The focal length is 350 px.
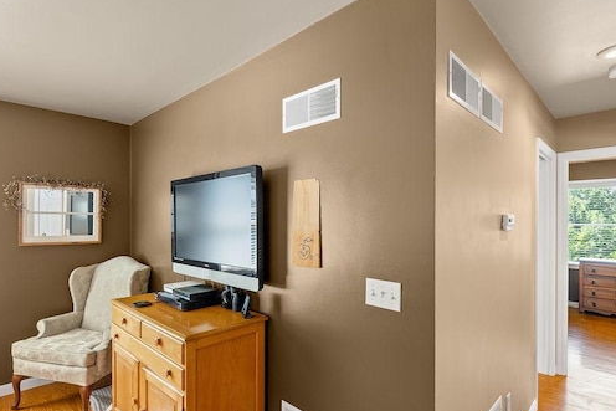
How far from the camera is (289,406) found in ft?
6.00

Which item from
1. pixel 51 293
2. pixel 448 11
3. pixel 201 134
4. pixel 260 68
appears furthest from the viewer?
pixel 51 293

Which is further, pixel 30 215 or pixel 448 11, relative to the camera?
pixel 30 215

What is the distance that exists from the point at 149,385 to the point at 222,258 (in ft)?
2.63

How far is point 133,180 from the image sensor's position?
3.56m

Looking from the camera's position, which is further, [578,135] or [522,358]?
[578,135]

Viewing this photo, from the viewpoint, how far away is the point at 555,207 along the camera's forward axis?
132 inches

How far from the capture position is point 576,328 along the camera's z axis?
4826 millimetres

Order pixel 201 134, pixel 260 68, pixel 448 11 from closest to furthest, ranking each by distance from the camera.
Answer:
pixel 448 11 → pixel 260 68 → pixel 201 134

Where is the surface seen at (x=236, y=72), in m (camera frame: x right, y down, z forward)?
(-0.47, -0.86, 2.34)

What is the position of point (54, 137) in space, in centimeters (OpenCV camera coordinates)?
(-231, -61, 320)

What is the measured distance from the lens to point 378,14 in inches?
62.8

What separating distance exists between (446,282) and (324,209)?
0.65m

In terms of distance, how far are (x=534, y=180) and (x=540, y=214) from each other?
78cm

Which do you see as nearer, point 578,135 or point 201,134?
point 201,134

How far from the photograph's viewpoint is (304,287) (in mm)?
1824

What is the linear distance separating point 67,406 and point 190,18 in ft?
9.76

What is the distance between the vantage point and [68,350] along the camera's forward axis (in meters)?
2.48

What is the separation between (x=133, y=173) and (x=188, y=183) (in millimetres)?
1454

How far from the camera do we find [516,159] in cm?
233

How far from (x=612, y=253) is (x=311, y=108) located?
6.19 meters

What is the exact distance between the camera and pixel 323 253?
1.75m

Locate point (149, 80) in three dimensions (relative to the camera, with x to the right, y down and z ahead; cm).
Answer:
(-114, -90, 257)
